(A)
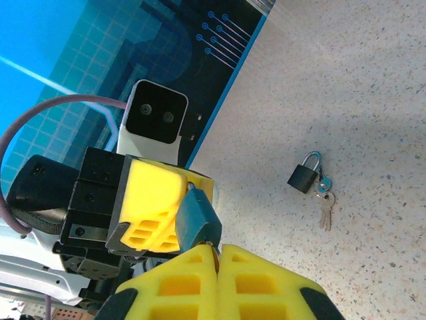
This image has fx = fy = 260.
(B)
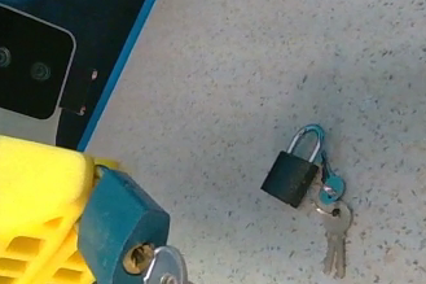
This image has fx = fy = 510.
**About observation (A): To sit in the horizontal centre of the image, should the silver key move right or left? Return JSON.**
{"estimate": "left"}

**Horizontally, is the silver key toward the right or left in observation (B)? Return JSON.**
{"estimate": "right"}

